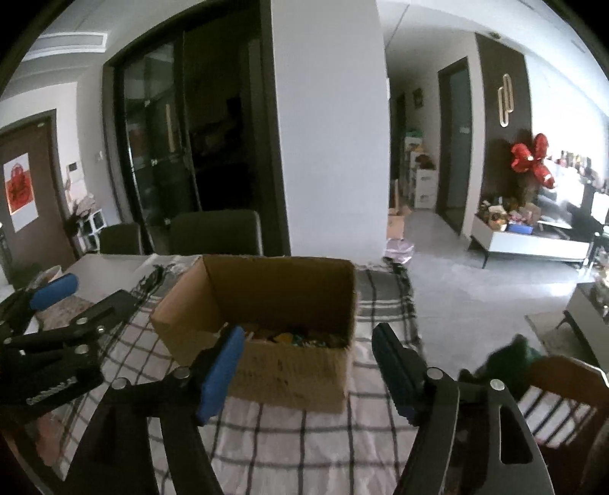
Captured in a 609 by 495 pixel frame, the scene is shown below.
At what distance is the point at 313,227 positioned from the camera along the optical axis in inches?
55.44

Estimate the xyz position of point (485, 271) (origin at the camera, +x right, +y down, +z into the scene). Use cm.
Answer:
(161.7, 8.6, 169.8)

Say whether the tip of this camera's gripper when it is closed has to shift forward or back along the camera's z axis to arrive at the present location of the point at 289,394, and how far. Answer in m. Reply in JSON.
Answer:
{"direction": "forward", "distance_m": 0.112}

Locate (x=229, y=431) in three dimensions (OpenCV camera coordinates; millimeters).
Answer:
(-104, 223, 238)

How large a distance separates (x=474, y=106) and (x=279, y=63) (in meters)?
1.934

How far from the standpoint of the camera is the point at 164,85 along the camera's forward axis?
42.53 inches

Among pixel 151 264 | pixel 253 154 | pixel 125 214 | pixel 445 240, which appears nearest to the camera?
pixel 151 264

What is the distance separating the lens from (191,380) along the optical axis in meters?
0.074

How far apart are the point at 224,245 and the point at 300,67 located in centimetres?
101.9

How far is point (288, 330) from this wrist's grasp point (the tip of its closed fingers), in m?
0.270

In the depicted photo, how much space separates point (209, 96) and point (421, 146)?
130.56 inches

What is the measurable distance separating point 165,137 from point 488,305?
2.683 meters

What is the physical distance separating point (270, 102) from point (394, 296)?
116.5 cm

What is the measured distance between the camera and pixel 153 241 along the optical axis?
1.799 metres

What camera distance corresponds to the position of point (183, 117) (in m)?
1.215

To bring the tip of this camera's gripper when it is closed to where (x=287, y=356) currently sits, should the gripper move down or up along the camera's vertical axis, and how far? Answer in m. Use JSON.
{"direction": "down", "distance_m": 0.046}

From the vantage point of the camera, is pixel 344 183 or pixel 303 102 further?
pixel 344 183

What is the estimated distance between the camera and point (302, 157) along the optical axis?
1.193m

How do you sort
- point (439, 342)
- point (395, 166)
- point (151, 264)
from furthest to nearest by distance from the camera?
point (395, 166), point (439, 342), point (151, 264)

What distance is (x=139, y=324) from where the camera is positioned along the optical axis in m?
0.416

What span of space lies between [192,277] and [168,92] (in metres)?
1.678

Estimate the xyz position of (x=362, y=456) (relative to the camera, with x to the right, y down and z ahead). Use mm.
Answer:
(64, 230, 202)

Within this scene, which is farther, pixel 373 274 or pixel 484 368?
pixel 373 274

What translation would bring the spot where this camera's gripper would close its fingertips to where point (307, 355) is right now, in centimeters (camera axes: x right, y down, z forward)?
(-0.2, 4.2, 5.8)

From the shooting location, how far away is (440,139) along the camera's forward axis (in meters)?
2.513

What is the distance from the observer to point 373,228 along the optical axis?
1356 mm
